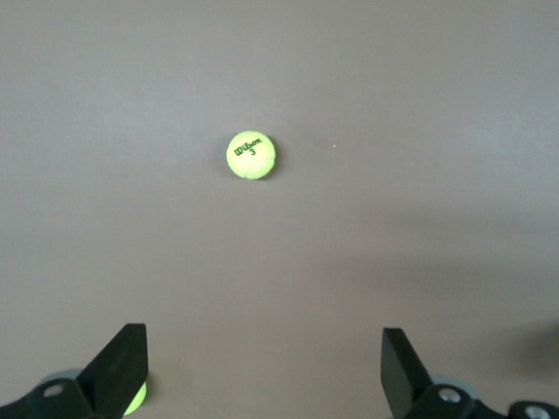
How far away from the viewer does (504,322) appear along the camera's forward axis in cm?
61.0

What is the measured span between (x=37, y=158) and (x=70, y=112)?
0.091 m

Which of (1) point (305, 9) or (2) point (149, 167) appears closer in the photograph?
(1) point (305, 9)

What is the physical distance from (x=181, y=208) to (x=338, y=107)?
28.7 cm

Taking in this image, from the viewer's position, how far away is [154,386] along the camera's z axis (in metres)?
0.662

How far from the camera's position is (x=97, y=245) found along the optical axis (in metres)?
0.641

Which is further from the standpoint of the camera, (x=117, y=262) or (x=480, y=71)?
(x=117, y=262)

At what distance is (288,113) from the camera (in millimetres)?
597

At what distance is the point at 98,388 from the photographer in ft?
0.389

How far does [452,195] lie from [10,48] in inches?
28.13

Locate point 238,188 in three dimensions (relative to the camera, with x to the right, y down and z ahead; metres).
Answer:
(-0.062, -0.033, 0.615)

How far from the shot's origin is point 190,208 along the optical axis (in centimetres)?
62.4

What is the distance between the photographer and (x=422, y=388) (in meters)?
0.119

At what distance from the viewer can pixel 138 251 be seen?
637mm

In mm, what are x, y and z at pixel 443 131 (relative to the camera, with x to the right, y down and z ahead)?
(245, -116, 585)

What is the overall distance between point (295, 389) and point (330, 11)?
588 millimetres

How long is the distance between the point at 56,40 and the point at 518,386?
89.9 centimetres

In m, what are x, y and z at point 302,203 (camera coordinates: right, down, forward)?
(0.036, -0.009, 0.611)

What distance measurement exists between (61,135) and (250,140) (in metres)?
0.310

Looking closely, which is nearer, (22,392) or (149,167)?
(149,167)

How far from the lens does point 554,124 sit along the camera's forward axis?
572mm
